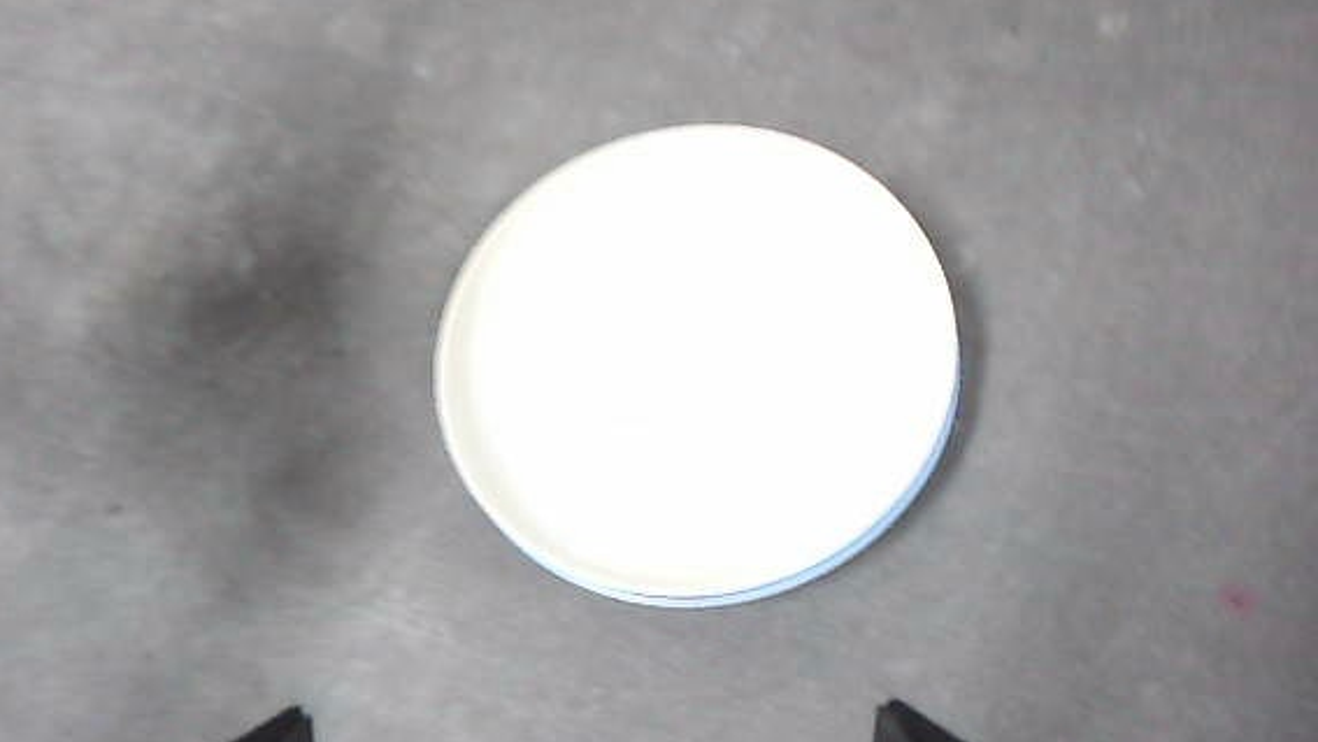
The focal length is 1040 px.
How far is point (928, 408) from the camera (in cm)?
40.2
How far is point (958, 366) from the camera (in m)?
0.409
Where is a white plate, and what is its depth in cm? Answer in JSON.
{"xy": [696, 361], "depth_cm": 43.5}
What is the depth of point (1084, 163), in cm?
44.3
